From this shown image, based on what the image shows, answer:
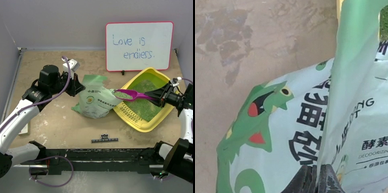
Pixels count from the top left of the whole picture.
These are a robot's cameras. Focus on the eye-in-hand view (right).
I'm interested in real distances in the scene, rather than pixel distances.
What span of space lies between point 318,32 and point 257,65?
107 millimetres

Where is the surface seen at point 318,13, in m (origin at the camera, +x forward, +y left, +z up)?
(0.473, -0.043, 0.126)

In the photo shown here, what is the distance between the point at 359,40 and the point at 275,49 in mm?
300

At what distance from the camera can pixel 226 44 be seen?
1.402ft

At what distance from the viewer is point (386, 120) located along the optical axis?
21.9 centimetres

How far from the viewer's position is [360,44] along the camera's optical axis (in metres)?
0.15

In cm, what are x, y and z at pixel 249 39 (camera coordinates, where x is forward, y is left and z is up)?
(43.6, 5.6, 7.7)

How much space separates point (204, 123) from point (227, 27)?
13.8cm

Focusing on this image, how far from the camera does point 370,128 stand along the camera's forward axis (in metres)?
0.22

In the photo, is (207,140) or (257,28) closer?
(207,140)

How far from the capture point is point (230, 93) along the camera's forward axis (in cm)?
40.5

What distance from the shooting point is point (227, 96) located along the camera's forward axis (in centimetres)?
40.3

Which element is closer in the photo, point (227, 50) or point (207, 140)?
point (207, 140)

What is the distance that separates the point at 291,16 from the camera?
0.46 m

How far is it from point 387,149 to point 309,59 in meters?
0.23

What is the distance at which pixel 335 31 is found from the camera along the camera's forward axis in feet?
1.53
